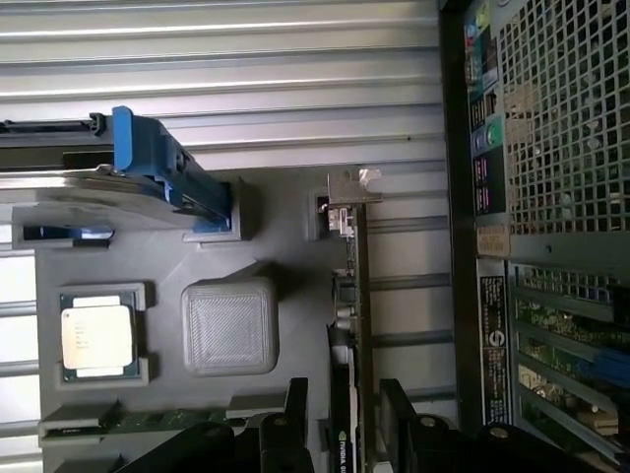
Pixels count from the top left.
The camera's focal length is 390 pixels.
**At what distance from the camera does the grey ribbed block at (229, 325) appear? In millimetres, please.**
114

**depth from camera for the square silver chip at (96, 335)
In millimetres, please.**
230

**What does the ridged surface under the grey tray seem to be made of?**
It seems to be made of shiny metal.

**Can you measure the grey ribbed block at (229, 325) to the square silver chip at (96, 335)? In millimetres, please.**
160

**What's the depth of the surface at (626, 161) in this frame? In millimetres, please.**
133

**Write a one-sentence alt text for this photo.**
Looking down past a dark gripper at a grey tray of computer parts on a ridged metal surface, with an open-sided computer case on the right.

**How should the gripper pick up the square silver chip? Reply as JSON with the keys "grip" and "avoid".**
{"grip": "hold it gently by its outer edges", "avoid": "squeezing hard or touching the contacts underneath"}

